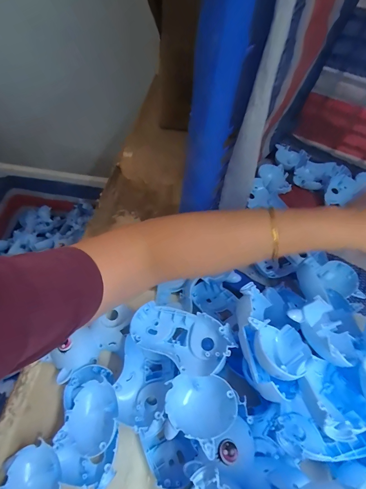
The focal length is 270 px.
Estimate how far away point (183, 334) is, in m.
0.31
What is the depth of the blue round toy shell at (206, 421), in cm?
28.4
